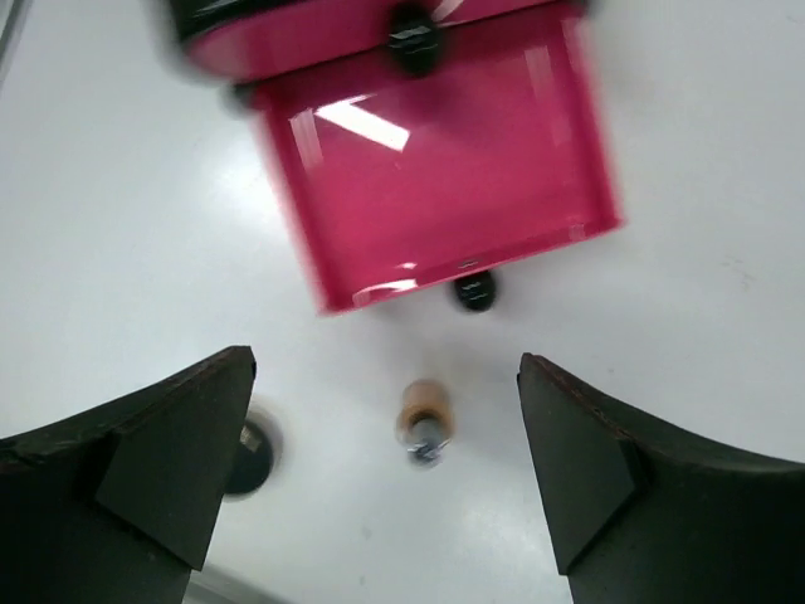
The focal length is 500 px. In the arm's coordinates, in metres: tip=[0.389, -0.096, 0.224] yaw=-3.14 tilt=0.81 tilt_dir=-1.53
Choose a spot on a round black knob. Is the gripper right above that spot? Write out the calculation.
Round black knob: pixel (415, 34)
Spot straight below the gripper: (406, 308)
Gap right in the image ≈ 0.008 m
Gap up in the image ≈ 0.121 m
Image right, in the arm's axes = (cos(yaw), sin(yaw)) = (cos(-3.14), sin(-3.14)) = (-1.000, -0.002)
Image up, in the arm's axes = (-sin(yaw), cos(yaw)) = (0.002, -1.000)
Move = gap right × image right + gap up × image up = 0.008 × (-1.000, -0.002) + 0.121 × (0.002, -1.000) = (-0.008, -0.121) m
Target = tip + move = (0.389, -0.096) + (-0.008, -0.121) = (0.381, -0.217) m
Distance to move = √((-0.008)² + (-0.121)²) = 0.121 m
Lined up (within 0.02 m)? 0.121 ≥ 0.02, so no
